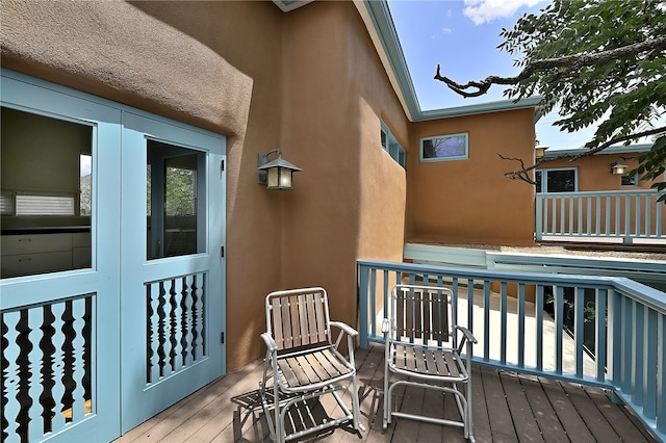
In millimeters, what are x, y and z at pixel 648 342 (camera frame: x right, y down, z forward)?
(2254, 865, 1915)

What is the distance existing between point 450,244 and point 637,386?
176 inches

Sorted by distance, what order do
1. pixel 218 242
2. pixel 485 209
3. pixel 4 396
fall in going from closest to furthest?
pixel 4 396 < pixel 218 242 < pixel 485 209

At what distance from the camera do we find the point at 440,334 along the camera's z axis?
247 cm

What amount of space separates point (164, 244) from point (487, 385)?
323 centimetres

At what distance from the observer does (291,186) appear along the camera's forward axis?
309 centimetres

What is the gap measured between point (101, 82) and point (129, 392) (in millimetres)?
2186

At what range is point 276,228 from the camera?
326 centimetres

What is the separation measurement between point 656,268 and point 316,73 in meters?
5.94

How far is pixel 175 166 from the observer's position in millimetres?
2383

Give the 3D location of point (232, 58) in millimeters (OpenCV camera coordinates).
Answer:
(-995, -1613, 2658)

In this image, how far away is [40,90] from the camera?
1.59 metres

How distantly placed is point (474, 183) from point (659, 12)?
15.1ft

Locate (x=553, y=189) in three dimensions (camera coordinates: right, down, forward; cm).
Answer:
(724, -104, 882)

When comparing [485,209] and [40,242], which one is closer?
[40,242]

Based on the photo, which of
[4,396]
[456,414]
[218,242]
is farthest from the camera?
[218,242]

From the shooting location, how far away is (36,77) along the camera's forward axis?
1573 millimetres

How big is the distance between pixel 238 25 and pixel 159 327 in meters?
2.94

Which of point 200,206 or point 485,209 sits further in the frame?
point 485,209

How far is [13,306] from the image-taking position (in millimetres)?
1500

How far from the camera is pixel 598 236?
19.0ft

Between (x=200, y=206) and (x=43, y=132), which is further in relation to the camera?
(x=200, y=206)

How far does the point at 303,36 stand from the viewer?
3248mm
